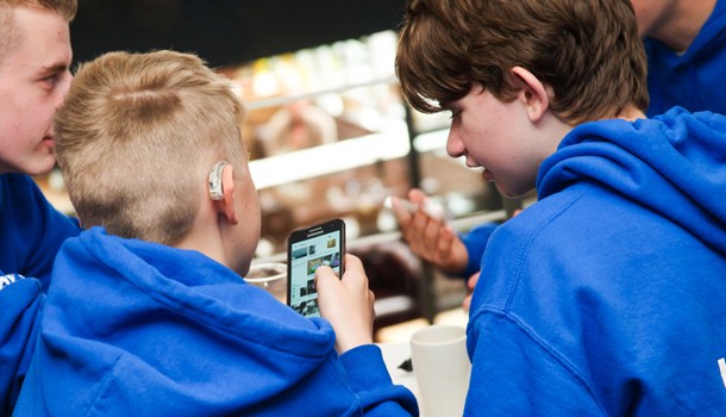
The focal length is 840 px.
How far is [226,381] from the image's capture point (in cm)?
83

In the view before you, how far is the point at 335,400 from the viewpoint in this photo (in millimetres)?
895

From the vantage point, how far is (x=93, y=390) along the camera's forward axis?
82 centimetres

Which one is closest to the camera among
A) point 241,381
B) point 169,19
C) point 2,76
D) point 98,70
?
point 241,381

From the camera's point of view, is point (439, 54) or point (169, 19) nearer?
point (439, 54)

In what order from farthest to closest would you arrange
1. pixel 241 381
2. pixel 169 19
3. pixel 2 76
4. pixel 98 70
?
pixel 169 19
pixel 2 76
pixel 98 70
pixel 241 381

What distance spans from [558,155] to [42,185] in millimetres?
3001

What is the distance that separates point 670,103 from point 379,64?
193cm

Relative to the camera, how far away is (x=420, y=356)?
114 centimetres

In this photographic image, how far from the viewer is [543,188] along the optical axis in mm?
1010

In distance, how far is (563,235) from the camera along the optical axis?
918mm

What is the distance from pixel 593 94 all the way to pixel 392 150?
8.53 ft

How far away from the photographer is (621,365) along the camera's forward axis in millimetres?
879

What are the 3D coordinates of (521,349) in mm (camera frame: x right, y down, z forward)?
(169, 150, 896)

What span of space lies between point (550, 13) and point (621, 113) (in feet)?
0.59

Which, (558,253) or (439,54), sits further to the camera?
(439,54)

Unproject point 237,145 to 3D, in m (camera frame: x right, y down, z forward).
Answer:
(-0.15, -0.08, 1.03)

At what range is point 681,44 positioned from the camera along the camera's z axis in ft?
5.39

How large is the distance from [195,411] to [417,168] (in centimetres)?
292

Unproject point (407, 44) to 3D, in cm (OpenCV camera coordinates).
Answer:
(6, -23, 116)

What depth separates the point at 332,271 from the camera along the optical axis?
43.3 inches

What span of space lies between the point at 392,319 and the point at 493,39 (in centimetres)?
282

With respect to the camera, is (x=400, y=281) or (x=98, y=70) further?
(x=400, y=281)
